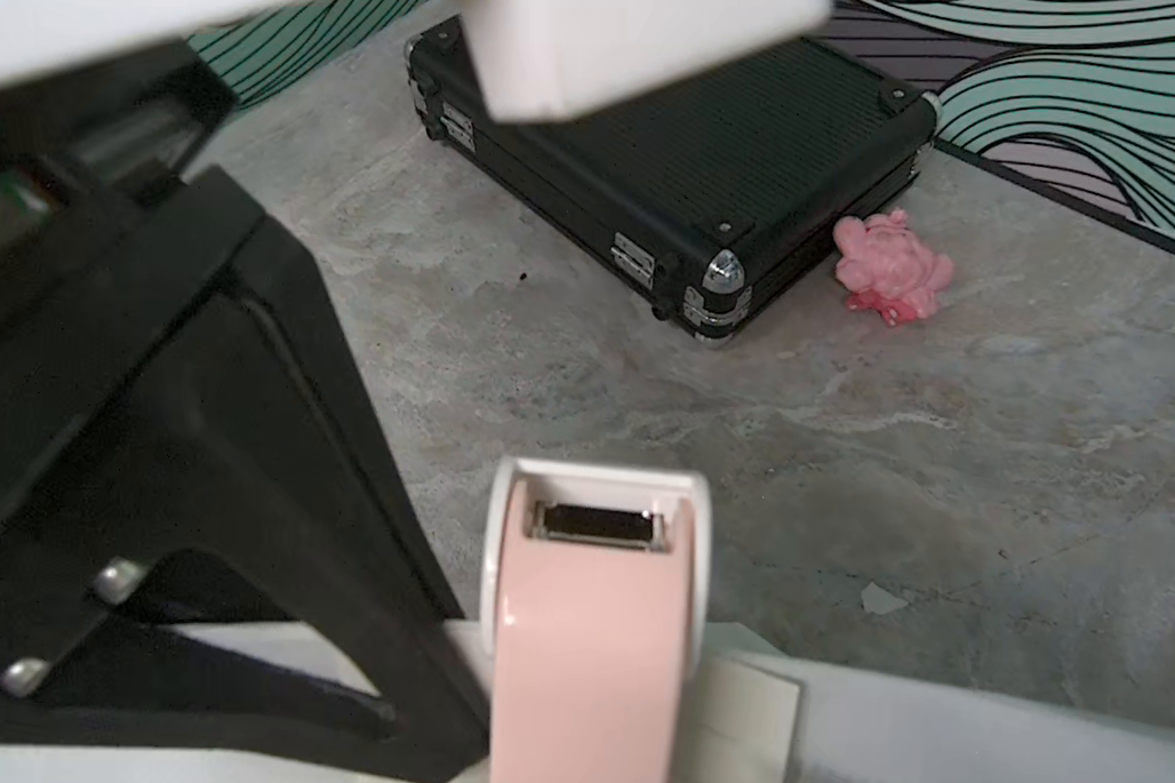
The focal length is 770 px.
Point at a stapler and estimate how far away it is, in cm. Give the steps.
Pixel: (578, 738)
Edge pixels: (490, 716), (676, 730)
Size in pixels = sqrt((676 - 490)**2 + (730 - 716)**2) = 187 px
Real size ~ 2.5 cm
Distance = focal length * real size / size in pixels = 770 * 2.5 / 187 = 10.3 cm
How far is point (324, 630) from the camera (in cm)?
10.5
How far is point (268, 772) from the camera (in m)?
0.129
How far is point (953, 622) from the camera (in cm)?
36.4
